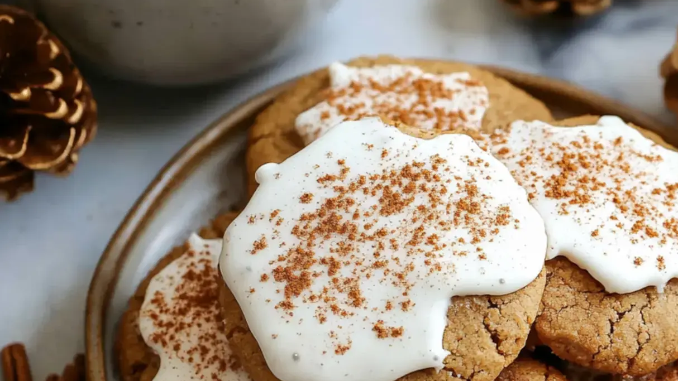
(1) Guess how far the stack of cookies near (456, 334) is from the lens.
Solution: Roughly 0.44 meters.
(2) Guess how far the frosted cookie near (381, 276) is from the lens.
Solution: Roughly 0.44 meters.
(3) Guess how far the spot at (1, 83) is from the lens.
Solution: Roughly 0.51 meters.
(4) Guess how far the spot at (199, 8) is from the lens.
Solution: Roughly 0.49 meters.
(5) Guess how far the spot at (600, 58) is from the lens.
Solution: Roughly 0.58 meters.
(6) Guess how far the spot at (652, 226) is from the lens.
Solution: Roughly 0.46 meters.
